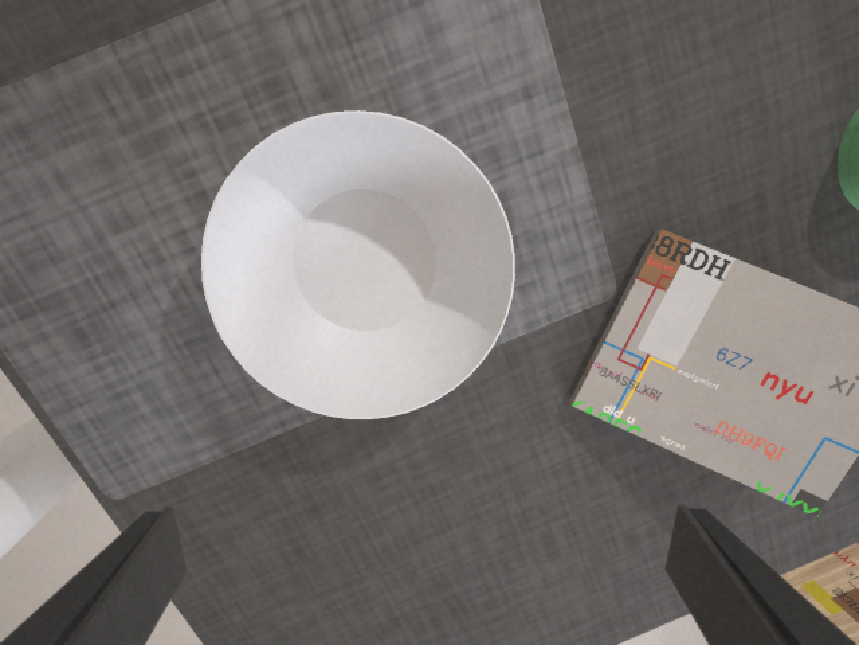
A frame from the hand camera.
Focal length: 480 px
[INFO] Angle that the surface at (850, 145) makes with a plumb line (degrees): 0
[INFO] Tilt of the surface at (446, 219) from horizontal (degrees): 46
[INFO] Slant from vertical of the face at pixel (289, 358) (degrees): 34
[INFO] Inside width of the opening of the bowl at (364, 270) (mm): 172
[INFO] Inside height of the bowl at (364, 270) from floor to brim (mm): 58
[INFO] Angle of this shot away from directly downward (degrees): 17
